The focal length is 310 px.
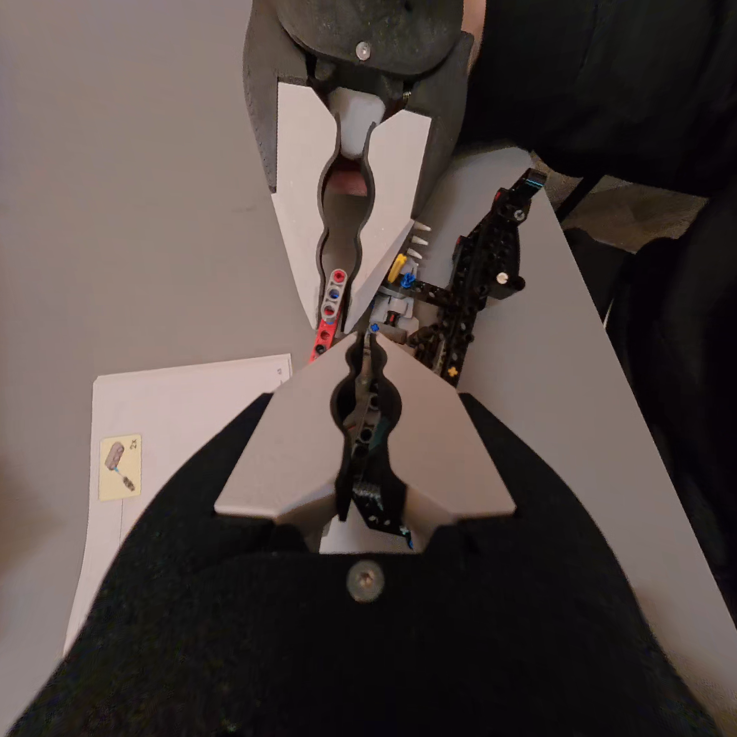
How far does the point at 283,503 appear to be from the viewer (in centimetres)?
6.6

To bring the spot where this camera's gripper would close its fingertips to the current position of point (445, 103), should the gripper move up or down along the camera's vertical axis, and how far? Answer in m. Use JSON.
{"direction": "up", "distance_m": 0.099}

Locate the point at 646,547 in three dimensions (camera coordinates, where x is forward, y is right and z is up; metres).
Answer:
(0.184, 0.166, -0.107)

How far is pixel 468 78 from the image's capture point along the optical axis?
0.633 feet

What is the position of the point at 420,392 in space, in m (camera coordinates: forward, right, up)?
(0.098, 0.017, -0.007)

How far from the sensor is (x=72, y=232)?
0.730ft

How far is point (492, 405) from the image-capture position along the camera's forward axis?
201 mm

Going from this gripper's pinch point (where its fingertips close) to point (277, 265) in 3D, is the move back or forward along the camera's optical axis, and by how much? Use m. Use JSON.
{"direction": "forward", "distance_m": 0.067}

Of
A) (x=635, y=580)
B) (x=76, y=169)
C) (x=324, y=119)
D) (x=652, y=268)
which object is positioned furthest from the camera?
(x=652, y=268)

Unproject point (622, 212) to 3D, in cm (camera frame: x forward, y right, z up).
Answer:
(108.3, 88.9, 54.8)

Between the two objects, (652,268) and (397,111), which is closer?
(397,111)

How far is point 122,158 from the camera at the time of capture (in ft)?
0.769

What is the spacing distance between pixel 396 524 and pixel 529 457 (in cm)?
7.7

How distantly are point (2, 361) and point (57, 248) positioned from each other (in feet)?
0.278

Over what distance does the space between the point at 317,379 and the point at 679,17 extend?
29.7 cm

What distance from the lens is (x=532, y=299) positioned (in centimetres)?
21.5

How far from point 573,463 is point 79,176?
0.402 metres

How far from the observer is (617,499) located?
190 millimetres

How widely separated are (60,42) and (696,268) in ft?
1.715

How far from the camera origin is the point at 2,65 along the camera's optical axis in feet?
0.820

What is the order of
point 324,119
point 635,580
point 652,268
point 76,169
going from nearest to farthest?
1. point 324,119
2. point 635,580
3. point 76,169
4. point 652,268

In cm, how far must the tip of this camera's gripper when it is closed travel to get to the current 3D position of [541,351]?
12.9

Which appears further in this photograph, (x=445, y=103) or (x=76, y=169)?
(x=76, y=169)

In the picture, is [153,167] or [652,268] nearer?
[153,167]

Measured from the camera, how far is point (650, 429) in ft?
0.733

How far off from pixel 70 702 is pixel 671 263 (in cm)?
36.4

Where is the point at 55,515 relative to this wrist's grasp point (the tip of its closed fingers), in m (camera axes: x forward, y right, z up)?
(0.033, -0.188, -0.103)
